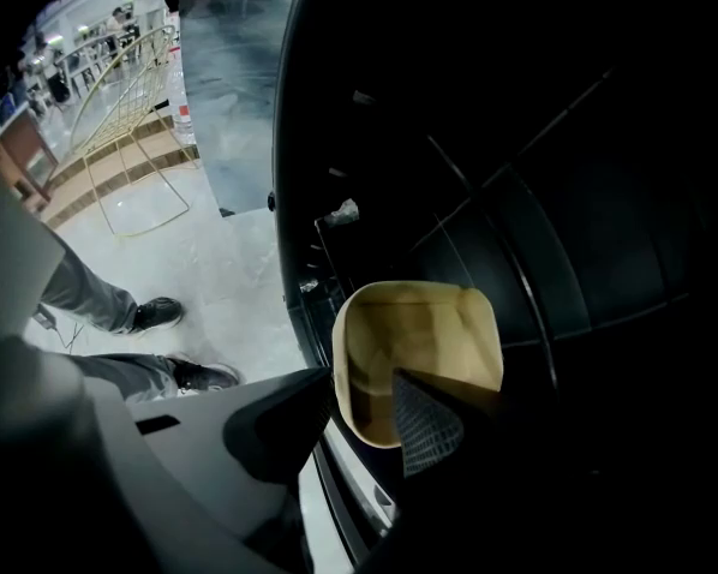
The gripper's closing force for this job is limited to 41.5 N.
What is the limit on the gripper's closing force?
41.5 N
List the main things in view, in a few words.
Tan container, gripper jaws, dark interior, wire chair, person's legs and shoes
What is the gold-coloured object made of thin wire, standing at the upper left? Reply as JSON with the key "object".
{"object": "wire chair"}
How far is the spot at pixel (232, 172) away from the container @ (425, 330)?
approx. 816 millimetres
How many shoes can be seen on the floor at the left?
Two shoes can be seen there.
